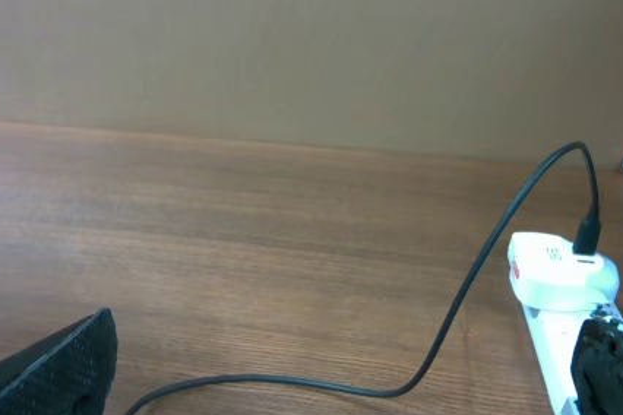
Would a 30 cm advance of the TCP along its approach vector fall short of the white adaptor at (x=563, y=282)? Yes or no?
no

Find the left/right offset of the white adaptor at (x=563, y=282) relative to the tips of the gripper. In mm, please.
148 mm to the right

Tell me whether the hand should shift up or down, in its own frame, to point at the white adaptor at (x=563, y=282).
down

